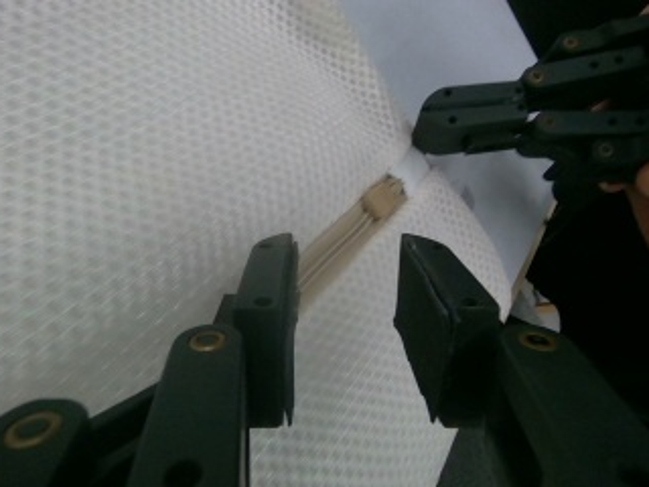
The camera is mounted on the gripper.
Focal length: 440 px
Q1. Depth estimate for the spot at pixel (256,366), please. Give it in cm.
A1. 7.2

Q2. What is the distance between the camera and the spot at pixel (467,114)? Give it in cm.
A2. 17.5

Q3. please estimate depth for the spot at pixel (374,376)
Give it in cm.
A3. 12.7

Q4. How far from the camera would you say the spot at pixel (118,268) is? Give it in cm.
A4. 10.2

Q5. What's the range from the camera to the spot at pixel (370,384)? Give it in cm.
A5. 12.4

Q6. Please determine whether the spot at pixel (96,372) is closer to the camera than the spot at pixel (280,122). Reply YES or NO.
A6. YES

